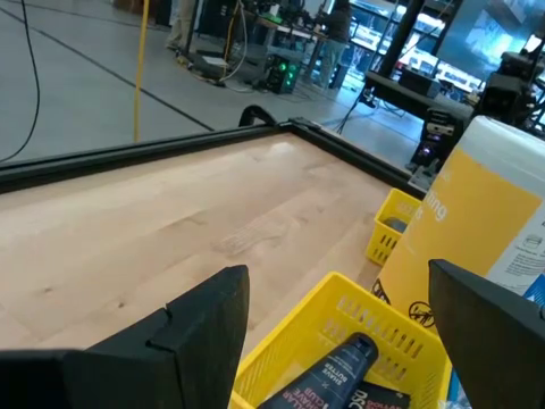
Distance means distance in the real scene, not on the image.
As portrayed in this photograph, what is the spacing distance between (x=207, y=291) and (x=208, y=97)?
13.166ft

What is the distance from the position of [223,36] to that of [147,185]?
5049 millimetres

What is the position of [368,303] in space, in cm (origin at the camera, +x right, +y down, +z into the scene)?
(8.0, 8.2, 29.8)

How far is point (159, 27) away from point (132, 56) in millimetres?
2005

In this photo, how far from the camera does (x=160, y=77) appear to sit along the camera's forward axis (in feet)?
12.769

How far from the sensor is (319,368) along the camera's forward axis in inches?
10.39

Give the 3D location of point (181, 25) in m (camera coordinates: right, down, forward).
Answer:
(-1.190, -2.350, 4.949)

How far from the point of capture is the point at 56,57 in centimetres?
335.0

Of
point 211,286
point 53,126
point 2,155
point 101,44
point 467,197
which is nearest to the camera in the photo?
point 211,286

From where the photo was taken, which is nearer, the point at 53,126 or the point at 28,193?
the point at 28,193

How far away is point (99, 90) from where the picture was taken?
3.031 m

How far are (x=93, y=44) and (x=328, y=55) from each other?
2.692m

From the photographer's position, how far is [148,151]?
492mm

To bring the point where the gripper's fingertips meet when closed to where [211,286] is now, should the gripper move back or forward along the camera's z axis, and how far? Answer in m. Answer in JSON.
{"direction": "back", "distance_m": 0.022}

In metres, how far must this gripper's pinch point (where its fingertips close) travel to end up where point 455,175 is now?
0.209

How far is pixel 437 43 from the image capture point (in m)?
1.000

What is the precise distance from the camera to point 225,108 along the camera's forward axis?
3771 mm

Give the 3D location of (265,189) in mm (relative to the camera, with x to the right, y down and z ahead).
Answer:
(-10, -22, 539)

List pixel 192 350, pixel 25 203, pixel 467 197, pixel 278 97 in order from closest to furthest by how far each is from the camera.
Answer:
pixel 192 350 < pixel 467 197 < pixel 25 203 < pixel 278 97

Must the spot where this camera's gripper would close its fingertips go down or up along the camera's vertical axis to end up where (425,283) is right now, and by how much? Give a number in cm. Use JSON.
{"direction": "down", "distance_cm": 4.4}

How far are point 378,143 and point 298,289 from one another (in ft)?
10.476

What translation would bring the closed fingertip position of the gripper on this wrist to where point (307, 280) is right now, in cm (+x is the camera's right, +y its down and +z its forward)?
(1.8, 5.9, 27.8)

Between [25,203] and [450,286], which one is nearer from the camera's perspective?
[450,286]

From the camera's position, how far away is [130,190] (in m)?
0.428

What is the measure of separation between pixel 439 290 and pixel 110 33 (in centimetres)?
558.6

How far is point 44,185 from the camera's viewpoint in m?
0.384

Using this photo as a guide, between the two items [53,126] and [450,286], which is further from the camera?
[53,126]
